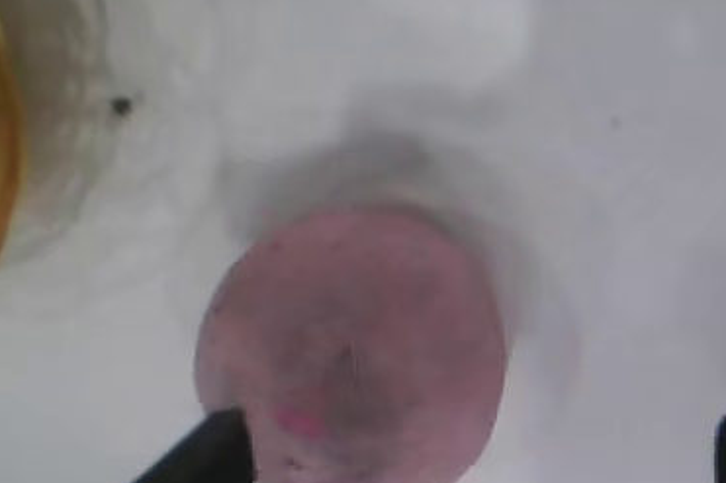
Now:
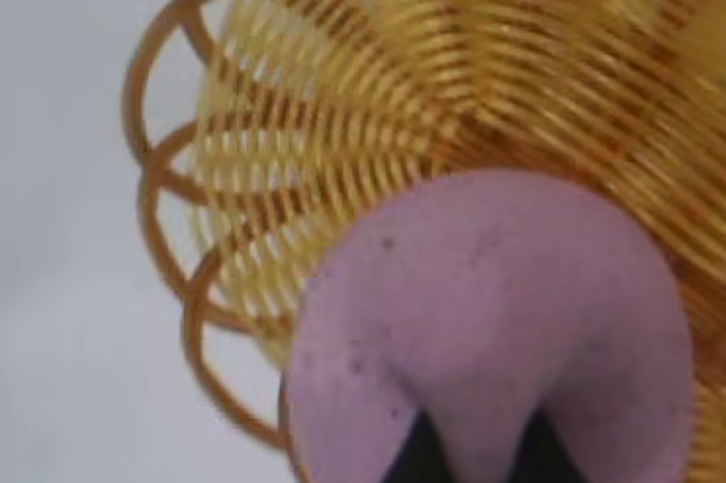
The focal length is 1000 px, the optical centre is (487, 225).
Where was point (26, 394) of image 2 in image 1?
out of view
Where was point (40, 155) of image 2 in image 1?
out of view
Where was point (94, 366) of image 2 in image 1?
out of view
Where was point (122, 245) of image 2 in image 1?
out of view
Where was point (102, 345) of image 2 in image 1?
out of view
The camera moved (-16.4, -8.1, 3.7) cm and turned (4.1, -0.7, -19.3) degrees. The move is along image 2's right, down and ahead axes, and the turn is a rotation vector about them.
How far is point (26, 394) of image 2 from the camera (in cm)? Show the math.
Same point in image 1: out of view, so can't triangulate
Depth ≈ 25.1 cm
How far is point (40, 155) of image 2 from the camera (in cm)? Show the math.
Same point in image 1: out of view, so can't triangulate
Depth ≈ 24.1 cm
